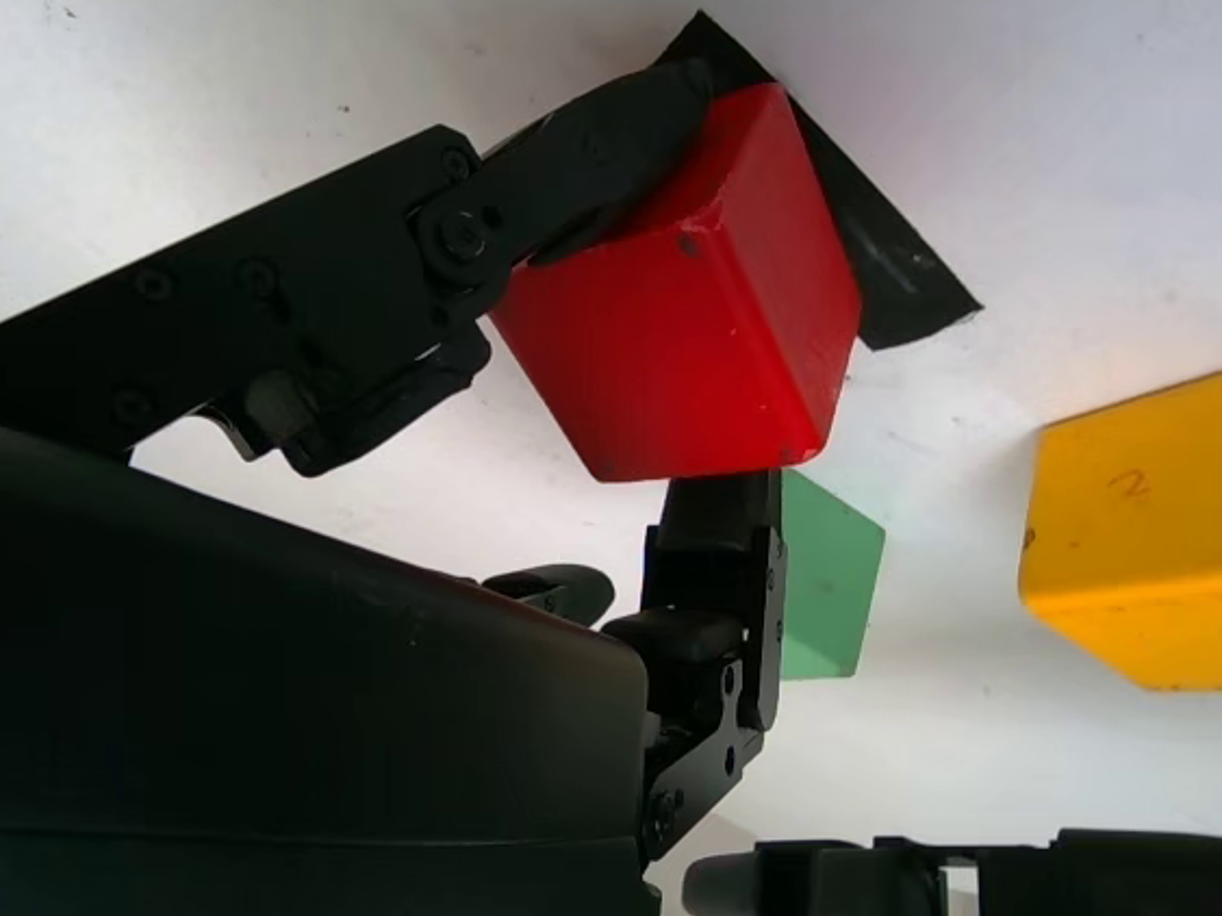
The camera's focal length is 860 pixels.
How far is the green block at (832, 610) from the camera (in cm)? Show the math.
Physical size ≈ 5.3 cm
Edge pixels: (832, 676), (834, 498)
Apparent size = √((834 - 832)² + (676 - 498)²) = 178 px
Distance = focal length · physical size / apparent size = 860 · 5.3 / 178 = 25.6 cm
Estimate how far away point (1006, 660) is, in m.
0.324
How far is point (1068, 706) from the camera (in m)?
0.341
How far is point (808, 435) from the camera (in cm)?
12.6
